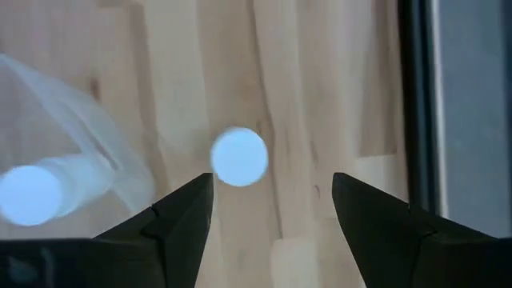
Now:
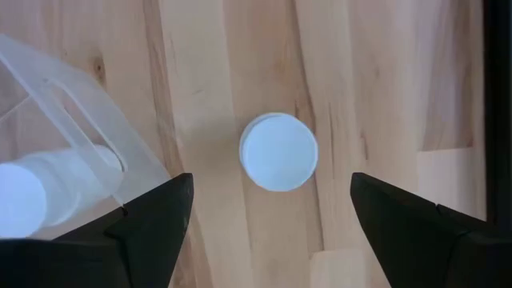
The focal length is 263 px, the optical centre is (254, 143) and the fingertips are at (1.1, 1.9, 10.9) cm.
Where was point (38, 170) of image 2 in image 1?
[55, 172]
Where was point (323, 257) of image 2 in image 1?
[282, 244]
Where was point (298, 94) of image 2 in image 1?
[259, 111]
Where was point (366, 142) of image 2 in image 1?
[315, 151]
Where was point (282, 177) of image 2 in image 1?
[242, 175]
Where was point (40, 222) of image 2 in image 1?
[53, 213]
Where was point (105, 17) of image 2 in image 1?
[101, 47]
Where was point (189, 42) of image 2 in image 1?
[172, 69]
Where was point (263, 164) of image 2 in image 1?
[229, 166]
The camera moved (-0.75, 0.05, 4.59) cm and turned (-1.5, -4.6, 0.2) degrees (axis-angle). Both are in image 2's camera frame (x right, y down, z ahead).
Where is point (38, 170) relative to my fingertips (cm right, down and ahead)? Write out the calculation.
Same point in image 1: (55, 172)
Lens distortion: small
Corrected for the turn = (55, 172) rotated by (1.5, 4.6, -0.2) degrees = (87, 164)
Shift in x = 87 - 38 = 49 px
Pixels from centre = 87 - 254 = -167 px
Depth = (focal length * move right - pixels from centre * move ahead) / shift = (263 * (-0.75) - (-167) * 4.59) / 49 = (-197.25 - (-766.53)) / 49 = 569.28 / 49 = 11.6 cm
Right of the camera ~ -9.7 cm
Down from the camera ~ 1.2 cm
Offset = (right, down, depth) - fingertips = (-9.7, 1.2, 11.6) - (1.1, 1.9, 10.9) = (-10.8, -0.7, 0.7) cm
If I closed now, would that point be between the fingertips? no
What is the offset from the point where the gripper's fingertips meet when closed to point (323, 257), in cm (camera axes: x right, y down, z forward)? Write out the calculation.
Same point in image 1: (282, 244)
Lens distortion: small
Corrected for the turn = (282, 244) rotated by (1.5, 4.6, -0.2) degrees = (304, 237)
Shift in y = 237 - 257 = -20 px
Pixels from centre = 237 - 143 = 94 px
Depth = (focal length * move down - pixels from centre * move ahead) / shift = (263 * 0.05 - 94 * 4.59) / (-20) = (13.15 - 431.46) / (-20) = -418.31 / (-20) = 20.9 cm
Right of the camera = (x - centre x) * depth / focal length = (323 - 254) * 20.9 / 263 = 5.5 cm
Down from the camera = (y - centre y) * depth / focal length = (257 - 143) * 20.9 / 263 = 9.1 cm
Offset = (right, down, depth) - fingertips = (5.5, 9.1, 20.9) - (1.1, 1.9, 10.9) = (4.4, 7.2, 10.0) cm
If I closed now, would that point be between the fingertips? no
